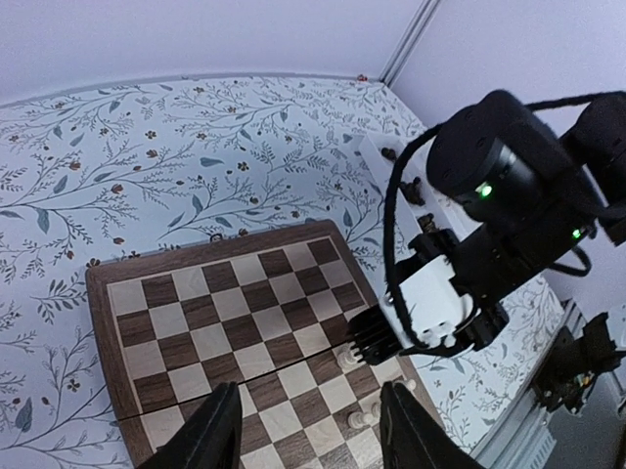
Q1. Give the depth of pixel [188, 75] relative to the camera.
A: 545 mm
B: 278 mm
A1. A

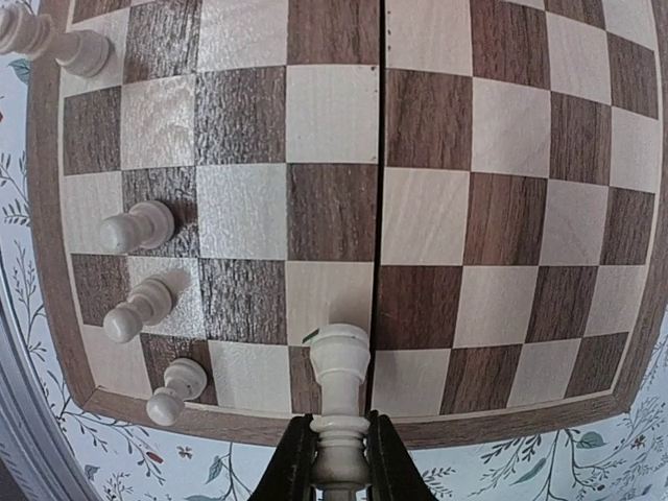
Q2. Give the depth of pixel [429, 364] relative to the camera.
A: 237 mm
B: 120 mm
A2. B

